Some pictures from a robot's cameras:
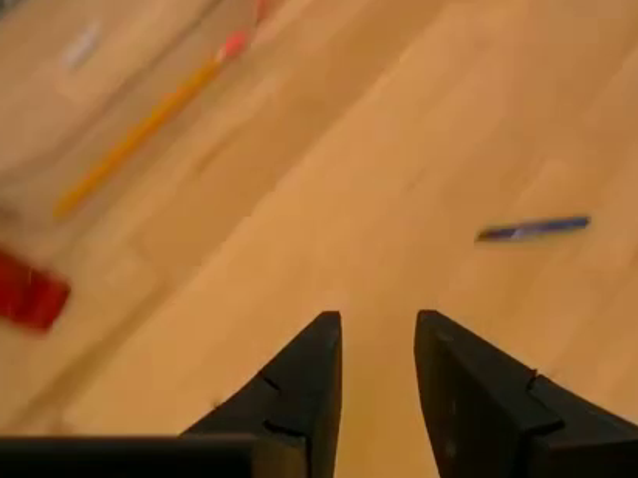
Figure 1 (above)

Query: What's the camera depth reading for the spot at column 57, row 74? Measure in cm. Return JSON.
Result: {"answer_cm": 37.1}
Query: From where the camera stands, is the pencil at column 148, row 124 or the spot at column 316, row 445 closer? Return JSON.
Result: {"answer": "spot at column 316, row 445"}
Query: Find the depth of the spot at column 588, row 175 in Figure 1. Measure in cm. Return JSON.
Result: {"answer_cm": 39.0}
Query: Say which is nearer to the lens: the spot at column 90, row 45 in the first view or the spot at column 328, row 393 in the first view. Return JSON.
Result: {"answer": "spot at column 328, row 393 in the first view"}
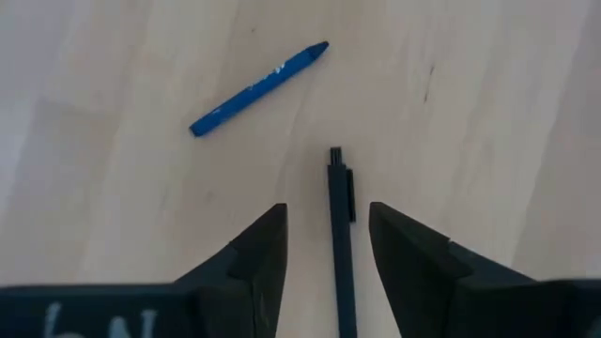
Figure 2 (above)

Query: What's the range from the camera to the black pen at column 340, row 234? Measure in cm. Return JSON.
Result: {"answer_cm": 16.5}
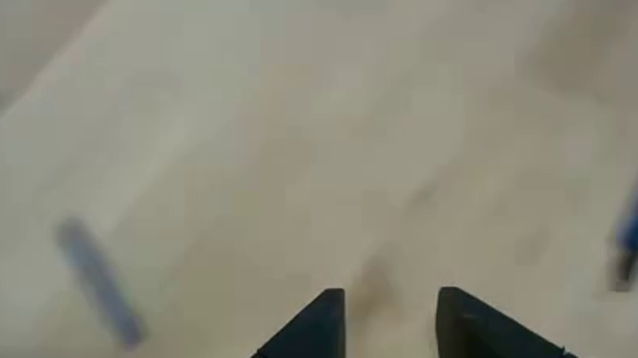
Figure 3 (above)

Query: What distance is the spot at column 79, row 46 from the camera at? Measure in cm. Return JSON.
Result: {"answer_cm": 34.0}
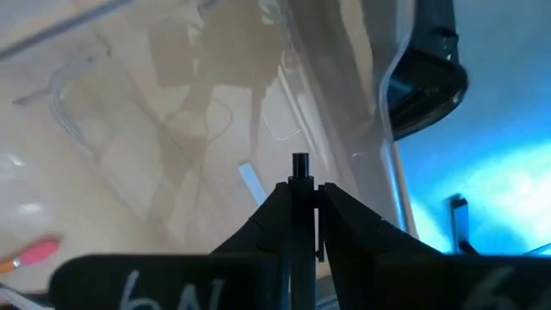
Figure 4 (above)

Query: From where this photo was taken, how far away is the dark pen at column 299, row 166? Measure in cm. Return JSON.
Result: {"answer_cm": 10.5}
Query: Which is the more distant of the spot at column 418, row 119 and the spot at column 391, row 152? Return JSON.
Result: {"answer": "spot at column 391, row 152"}
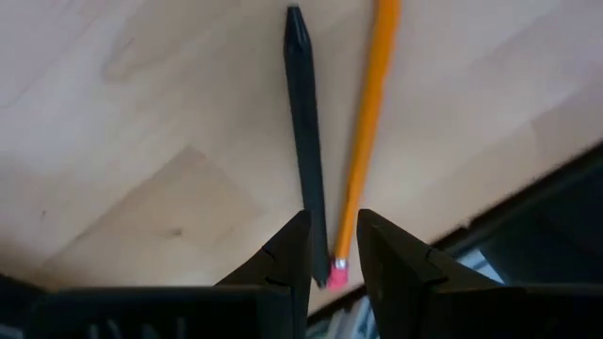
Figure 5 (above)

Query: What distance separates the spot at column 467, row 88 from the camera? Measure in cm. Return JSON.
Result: {"answer_cm": 13.4}
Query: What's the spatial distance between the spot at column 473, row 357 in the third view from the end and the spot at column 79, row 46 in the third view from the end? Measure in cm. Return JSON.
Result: {"answer_cm": 33.4}
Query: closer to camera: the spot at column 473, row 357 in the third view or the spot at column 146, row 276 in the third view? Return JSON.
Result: {"answer": "spot at column 473, row 357 in the third view"}
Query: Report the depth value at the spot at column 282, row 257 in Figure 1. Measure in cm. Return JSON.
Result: {"answer_cm": 35.7}
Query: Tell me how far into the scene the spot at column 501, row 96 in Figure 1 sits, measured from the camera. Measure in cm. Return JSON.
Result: {"answer_cm": 39.8}
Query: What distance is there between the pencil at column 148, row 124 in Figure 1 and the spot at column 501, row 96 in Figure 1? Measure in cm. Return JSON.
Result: {"answer_cm": 27.2}
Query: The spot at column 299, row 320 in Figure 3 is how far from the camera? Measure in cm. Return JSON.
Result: {"answer_cm": 8.6}
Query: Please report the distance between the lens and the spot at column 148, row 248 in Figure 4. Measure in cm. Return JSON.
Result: {"answer_cm": 22.5}
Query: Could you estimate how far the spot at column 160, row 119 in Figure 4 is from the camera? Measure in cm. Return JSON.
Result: {"answer_cm": 17.5}
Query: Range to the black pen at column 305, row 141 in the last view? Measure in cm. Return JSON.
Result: {"answer_cm": 13.0}
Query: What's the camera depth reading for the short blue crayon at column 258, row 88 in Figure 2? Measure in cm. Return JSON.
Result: {"answer_cm": 16.7}
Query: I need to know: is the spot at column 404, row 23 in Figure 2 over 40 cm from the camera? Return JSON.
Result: {"answer": false}
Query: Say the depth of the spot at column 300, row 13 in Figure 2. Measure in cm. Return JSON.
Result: {"answer_cm": 17.0}
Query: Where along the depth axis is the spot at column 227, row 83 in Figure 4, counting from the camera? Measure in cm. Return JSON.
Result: {"answer_cm": 17.1}
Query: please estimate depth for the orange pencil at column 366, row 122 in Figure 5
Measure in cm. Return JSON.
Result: {"answer_cm": 13.0}
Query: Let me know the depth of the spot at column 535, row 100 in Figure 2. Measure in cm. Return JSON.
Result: {"answer_cm": 17.1}
